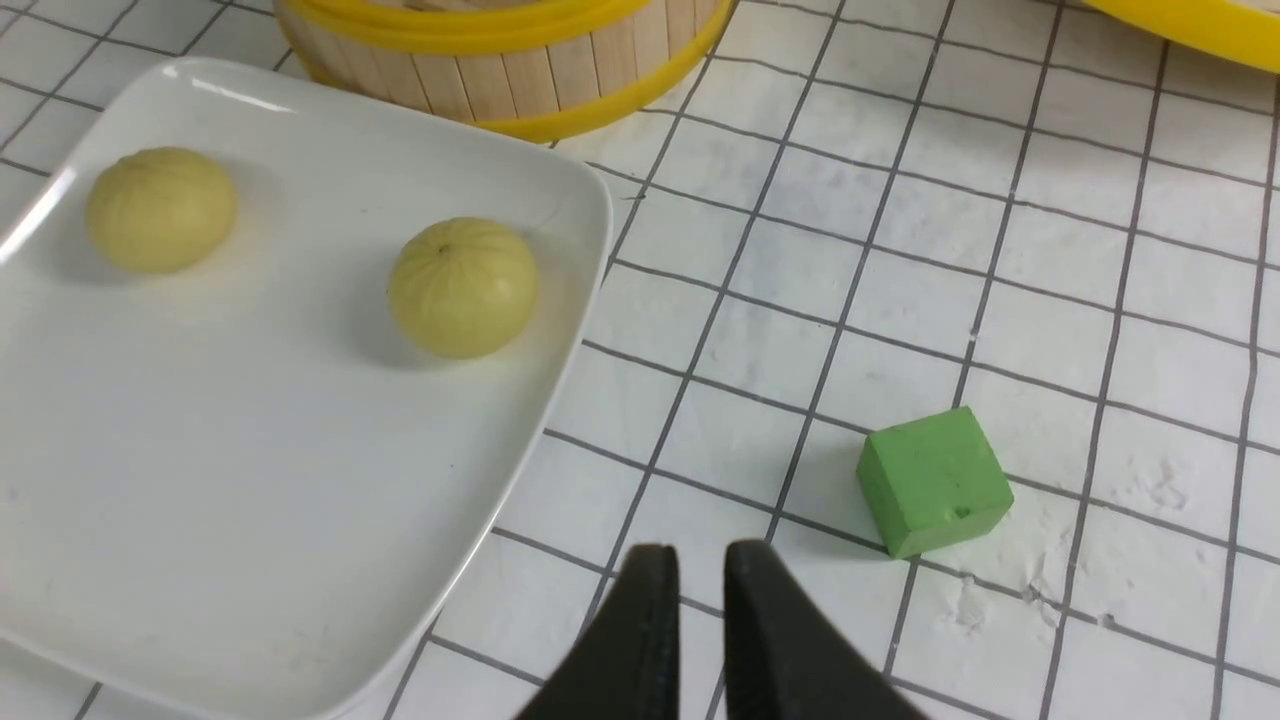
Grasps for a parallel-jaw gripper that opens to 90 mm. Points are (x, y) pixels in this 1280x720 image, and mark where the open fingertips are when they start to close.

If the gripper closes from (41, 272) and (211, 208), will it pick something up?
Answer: No

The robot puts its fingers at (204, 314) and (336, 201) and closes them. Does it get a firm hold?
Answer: No

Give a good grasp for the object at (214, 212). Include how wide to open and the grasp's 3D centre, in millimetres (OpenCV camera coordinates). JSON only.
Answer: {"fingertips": [[89, 286], [262, 180]], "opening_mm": 76, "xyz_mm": [-191, -58, 362]}

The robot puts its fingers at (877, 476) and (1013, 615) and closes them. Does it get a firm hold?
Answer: No

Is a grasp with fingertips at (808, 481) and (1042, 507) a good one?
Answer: Yes

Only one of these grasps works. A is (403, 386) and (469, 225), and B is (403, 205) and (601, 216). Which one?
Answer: A

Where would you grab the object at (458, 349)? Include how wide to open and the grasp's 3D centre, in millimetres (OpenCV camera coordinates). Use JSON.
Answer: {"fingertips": [[373, 342], [566, 271]], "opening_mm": 76, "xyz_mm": [-71, -27, 342]}

